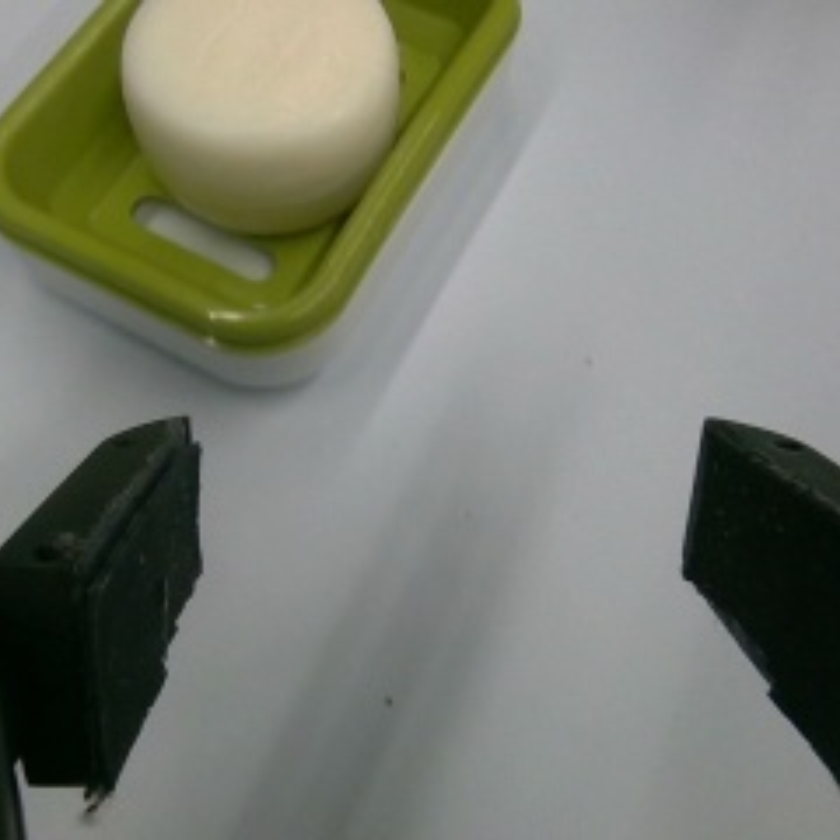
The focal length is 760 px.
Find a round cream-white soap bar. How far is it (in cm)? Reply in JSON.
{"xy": [257, 78], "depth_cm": 16.6}
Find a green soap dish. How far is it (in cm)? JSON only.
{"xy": [71, 190], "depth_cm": 18.9}
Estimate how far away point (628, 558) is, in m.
0.182
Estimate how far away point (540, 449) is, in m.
0.191
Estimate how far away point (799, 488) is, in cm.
7.9
